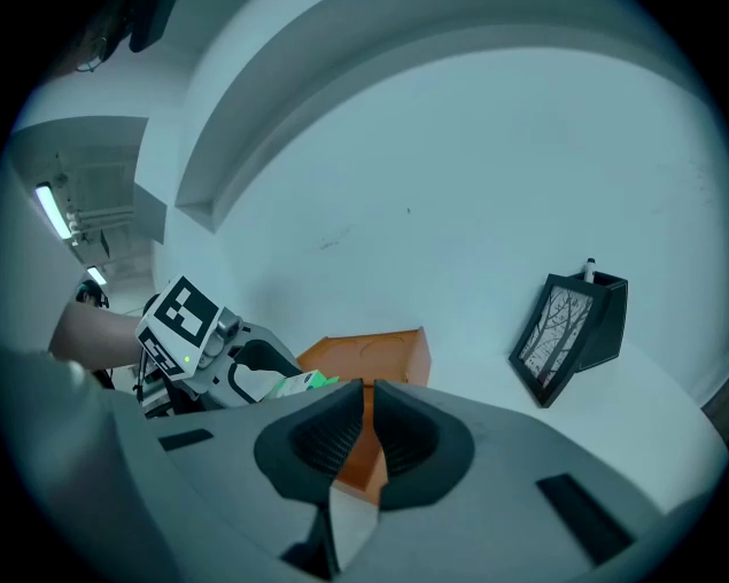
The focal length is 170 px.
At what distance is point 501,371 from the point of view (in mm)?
232

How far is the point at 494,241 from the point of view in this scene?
0.238 m

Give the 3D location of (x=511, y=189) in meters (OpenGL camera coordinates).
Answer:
(0.234, 0.163, -0.203)

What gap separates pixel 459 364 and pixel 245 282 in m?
0.707

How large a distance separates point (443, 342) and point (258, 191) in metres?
0.632

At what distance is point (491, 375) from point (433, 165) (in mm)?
367

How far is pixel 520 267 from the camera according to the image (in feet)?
0.745

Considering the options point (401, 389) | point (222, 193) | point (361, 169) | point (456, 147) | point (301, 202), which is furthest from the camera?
point (222, 193)

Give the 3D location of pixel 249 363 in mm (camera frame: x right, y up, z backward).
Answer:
(-174, -108, -224)

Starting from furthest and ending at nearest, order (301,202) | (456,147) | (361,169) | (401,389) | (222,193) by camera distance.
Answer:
(222,193) > (301,202) > (361,169) > (456,147) > (401,389)

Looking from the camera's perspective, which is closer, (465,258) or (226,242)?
(465,258)

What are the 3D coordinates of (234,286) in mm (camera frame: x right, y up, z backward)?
(-536, 22, -621)

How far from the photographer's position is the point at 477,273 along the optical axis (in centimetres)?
26.2

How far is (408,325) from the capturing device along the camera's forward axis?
340 millimetres

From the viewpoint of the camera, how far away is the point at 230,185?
1.632 feet

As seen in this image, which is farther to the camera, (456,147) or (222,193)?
(222,193)

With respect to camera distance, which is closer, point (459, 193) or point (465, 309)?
point (459, 193)

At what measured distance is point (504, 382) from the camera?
0.207 metres

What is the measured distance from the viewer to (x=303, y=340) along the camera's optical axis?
49.5 cm

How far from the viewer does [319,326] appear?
1.473 feet

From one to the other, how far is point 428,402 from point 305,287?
41.2cm

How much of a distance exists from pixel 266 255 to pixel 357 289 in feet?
1.037

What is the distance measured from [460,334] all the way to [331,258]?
0.310 meters
